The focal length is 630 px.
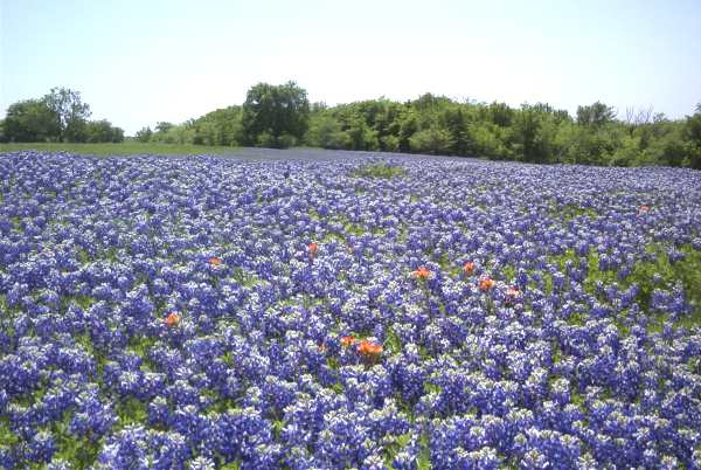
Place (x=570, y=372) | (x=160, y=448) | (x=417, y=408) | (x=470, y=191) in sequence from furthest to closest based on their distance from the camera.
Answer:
(x=470, y=191)
(x=570, y=372)
(x=417, y=408)
(x=160, y=448)

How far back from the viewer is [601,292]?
9.62m

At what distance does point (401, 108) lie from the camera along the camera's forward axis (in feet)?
224

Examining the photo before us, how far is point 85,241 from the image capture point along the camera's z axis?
10266 mm

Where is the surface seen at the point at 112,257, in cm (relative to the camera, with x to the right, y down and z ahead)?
(-380, 36, 1005)

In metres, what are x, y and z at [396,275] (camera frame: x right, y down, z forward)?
(0.70, 0.61, 9.48)

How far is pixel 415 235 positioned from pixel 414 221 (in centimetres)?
172

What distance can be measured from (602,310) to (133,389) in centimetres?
612

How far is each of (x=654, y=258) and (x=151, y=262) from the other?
28.5 feet

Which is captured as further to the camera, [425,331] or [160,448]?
[425,331]

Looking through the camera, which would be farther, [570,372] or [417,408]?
[570,372]

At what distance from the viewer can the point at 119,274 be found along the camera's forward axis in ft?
29.2

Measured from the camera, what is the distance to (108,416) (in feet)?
16.7

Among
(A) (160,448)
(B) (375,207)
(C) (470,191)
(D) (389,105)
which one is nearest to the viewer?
(A) (160,448)

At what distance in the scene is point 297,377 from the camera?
6184 millimetres

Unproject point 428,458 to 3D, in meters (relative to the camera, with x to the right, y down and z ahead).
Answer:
(0.63, 1.82, 5.12)

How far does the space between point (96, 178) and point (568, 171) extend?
19467 millimetres

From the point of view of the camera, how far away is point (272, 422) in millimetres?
5434

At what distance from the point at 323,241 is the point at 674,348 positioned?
6.19 m

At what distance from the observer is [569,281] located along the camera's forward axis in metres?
9.86

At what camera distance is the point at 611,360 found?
6.73 m

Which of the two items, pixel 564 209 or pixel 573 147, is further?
pixel 573 147

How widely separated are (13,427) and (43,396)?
35 cm
